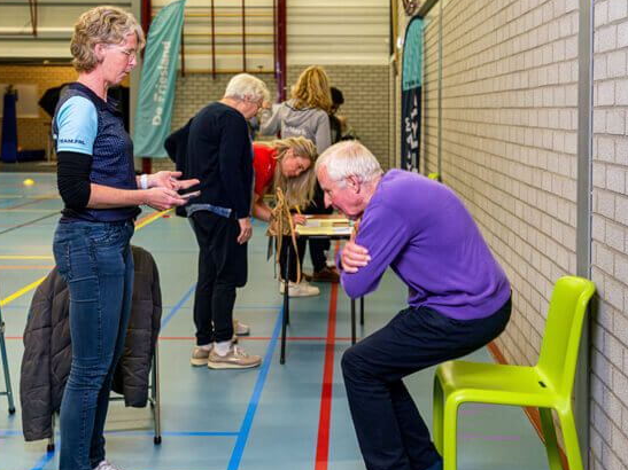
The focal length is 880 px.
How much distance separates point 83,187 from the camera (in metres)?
2.56

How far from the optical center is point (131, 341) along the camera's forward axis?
3.35 m

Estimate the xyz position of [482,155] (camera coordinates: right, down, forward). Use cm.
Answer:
(102, -48, 529)

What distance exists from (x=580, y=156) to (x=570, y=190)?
231mm

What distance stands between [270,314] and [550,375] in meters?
3.32

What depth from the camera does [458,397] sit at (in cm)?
267

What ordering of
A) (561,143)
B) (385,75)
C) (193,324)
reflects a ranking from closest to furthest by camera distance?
(561,143) < (193,324) < (385,75)

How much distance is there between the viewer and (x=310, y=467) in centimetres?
332

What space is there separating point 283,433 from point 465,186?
2941 mm

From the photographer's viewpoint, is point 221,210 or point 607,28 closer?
point 607,28

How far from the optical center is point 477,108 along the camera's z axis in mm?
5502

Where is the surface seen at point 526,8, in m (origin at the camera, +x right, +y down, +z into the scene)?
(0.97, -1.04, 4.00)

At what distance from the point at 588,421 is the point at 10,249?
7.02 metres

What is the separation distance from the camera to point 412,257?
2729 mm

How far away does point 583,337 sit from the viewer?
2.98 metres

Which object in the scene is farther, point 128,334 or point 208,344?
point 208,344

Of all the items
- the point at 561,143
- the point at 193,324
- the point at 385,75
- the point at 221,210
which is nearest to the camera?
the point at 561,143

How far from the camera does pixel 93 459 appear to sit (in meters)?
3.07

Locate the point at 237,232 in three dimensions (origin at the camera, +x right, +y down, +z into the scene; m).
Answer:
(-0.39, -0.01, 4.44)

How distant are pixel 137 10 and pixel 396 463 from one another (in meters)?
12.9

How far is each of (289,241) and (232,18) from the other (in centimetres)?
1045

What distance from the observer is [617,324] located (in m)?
2.66
